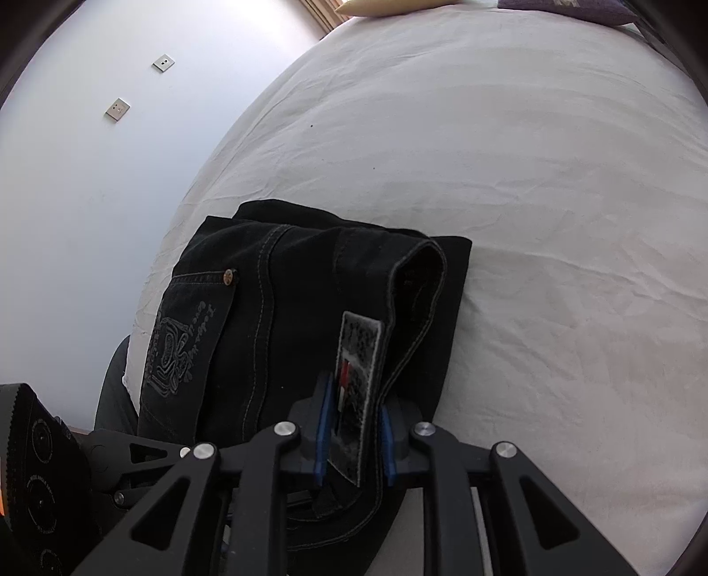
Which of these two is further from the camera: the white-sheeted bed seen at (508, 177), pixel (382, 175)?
pixel (382, 175)
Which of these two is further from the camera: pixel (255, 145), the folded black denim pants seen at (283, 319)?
pixel (255, 145)
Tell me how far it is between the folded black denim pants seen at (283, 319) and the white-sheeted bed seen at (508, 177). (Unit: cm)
16.5 cm
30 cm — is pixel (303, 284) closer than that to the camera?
yes
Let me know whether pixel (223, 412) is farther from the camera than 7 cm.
yes
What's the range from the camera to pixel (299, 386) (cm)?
13.9 cm
